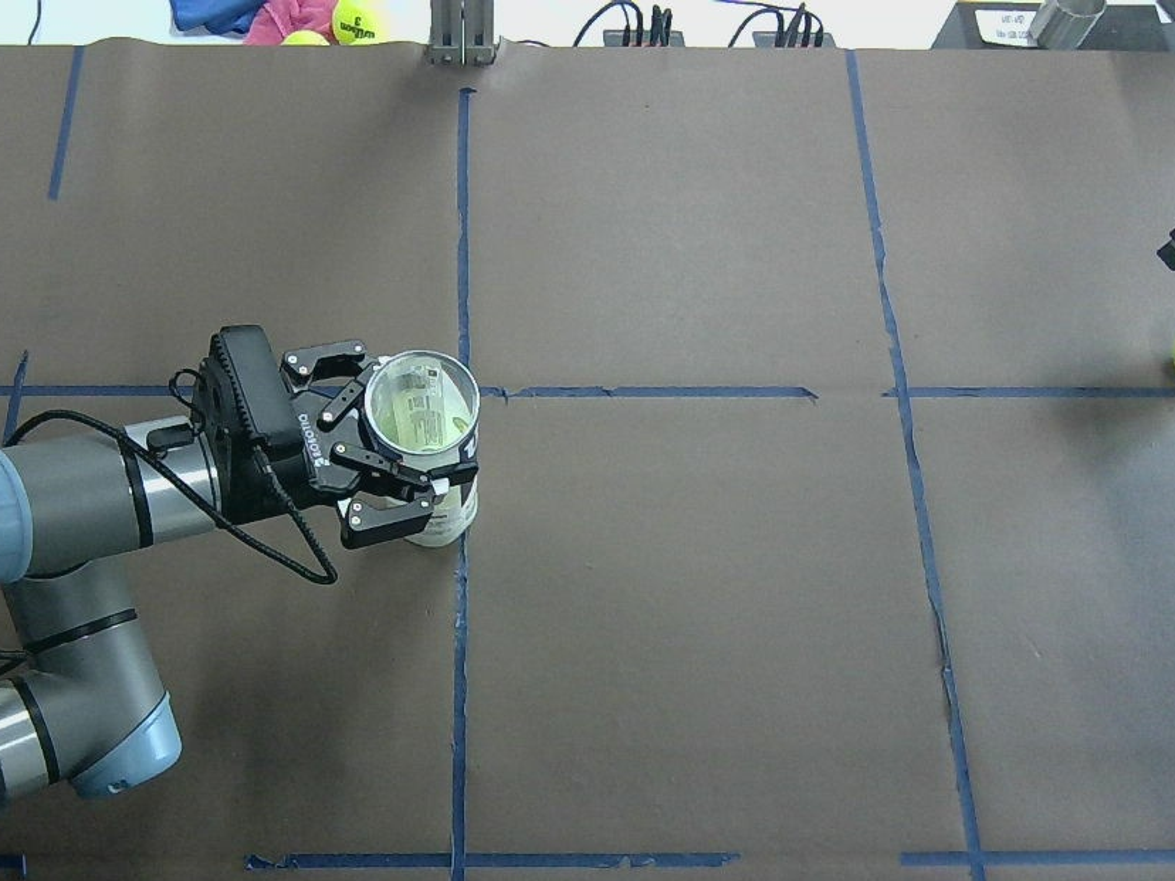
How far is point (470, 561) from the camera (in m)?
0.845
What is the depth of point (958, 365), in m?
0.906
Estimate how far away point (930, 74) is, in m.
1.029
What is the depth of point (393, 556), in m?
0.847
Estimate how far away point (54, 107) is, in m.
1.007
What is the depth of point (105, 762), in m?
0.642
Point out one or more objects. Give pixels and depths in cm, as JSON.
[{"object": "background black cables", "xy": [660, 31], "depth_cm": 110.7}, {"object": "background yellow tennis ball", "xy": [352, 21], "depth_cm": 112.0}, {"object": "pink cloth in background", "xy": [278, 19], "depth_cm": 116.1}, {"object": "grey metal post", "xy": [461, 31], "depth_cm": 99.0}, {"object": "blue cloth in background", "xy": [189, 17], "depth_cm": 117.6}]
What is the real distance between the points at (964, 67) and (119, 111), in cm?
86.7
